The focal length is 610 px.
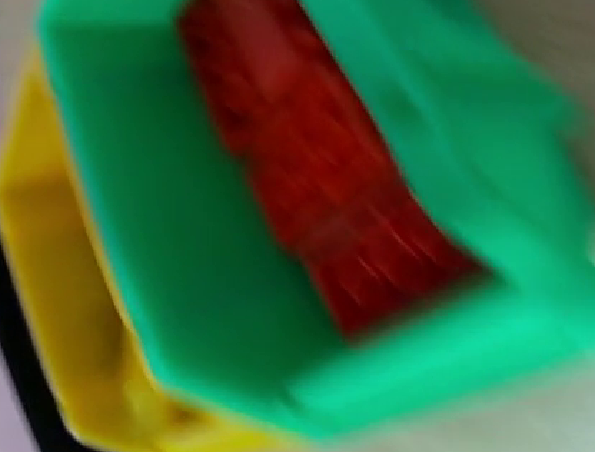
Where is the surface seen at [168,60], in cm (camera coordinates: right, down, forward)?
(-4.9, -6.3, 22.0)

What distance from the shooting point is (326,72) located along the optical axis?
0.550ft

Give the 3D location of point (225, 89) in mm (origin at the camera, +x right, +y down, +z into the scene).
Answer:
(-25, -48, 207)

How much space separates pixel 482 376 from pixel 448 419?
64mm

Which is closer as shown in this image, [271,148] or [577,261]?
[577,261]

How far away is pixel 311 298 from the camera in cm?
20.7

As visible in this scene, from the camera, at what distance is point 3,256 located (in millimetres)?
356

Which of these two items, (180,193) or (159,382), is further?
(180,193)

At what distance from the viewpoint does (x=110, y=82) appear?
0.200 meters

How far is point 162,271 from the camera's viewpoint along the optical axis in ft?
0.588

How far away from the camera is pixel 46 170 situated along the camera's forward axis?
28.8 cm

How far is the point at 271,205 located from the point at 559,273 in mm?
120

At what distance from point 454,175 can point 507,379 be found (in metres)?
0.072

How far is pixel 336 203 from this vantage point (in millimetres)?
181

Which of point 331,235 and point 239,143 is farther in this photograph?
point 239,143

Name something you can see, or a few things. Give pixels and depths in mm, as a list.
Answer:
- green bin (132, 168): 190 mm

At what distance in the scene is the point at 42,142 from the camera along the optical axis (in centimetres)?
26.4

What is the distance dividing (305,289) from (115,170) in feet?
0.249
